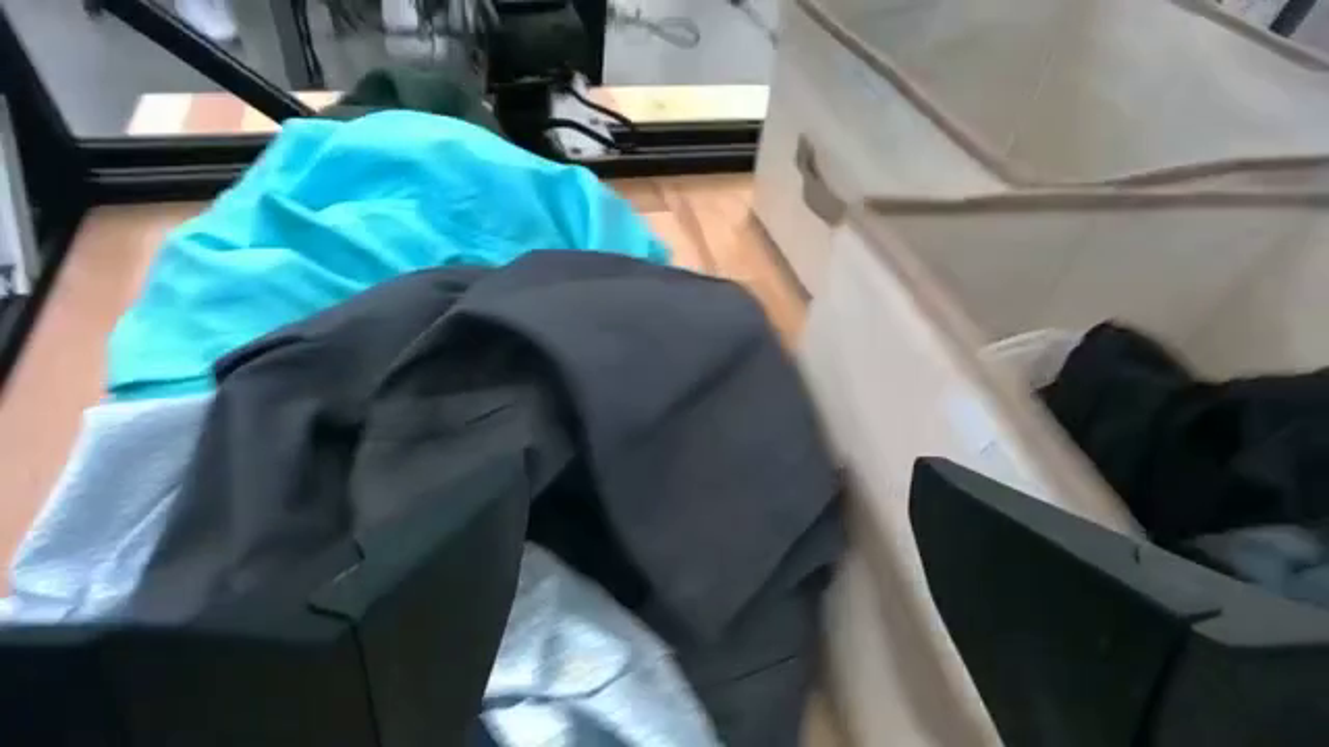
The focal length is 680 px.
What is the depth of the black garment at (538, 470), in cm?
28.0
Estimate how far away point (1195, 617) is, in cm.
6.1
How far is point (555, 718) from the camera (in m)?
0.233
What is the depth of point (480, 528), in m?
0.084
